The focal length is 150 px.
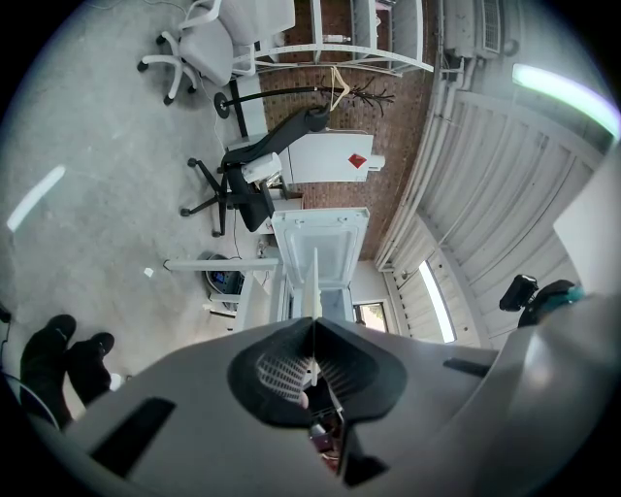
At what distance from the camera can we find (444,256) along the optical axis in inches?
60.97

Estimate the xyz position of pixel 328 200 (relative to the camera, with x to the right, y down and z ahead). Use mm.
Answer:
(261, -697, 2303)

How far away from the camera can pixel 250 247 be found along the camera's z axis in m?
1.788

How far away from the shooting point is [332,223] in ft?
1.104

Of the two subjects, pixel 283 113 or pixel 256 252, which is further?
pixel 256 252

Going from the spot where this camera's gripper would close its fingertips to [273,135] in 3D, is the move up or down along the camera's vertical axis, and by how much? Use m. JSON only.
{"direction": "up", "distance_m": 0.645}

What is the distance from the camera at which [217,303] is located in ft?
3.473

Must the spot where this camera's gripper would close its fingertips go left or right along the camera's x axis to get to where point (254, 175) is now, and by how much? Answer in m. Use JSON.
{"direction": "left", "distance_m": 0.375}

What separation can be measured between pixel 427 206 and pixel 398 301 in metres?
2.119

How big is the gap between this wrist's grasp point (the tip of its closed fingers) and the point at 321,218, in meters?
0.244

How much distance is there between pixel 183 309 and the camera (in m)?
0.711

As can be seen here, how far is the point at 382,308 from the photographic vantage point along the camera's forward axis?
10.242ft

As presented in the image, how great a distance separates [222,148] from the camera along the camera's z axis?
1.122 meters

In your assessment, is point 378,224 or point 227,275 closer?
point 227,275

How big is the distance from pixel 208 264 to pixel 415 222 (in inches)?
121.65

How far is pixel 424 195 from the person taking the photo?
6.903ft

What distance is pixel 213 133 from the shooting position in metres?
0.968

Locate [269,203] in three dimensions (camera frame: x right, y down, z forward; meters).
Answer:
(-0.242, -0.225, 0.788)

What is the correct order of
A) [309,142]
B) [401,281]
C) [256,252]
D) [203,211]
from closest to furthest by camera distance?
[203,211]
[309,142]
[256,252]
[401,281]

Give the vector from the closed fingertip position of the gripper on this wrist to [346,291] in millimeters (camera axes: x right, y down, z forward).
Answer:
(129, 138, 443)

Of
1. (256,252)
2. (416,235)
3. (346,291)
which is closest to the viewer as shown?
(346,291)

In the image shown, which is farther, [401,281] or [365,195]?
[401,281]

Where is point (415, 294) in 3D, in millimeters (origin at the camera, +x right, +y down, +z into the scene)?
(2042, 1014, 2450)

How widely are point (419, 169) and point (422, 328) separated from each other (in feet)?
8.945

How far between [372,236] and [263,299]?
2795 millimetres

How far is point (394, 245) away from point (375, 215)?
0.719 m

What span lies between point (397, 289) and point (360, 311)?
100.5 cm
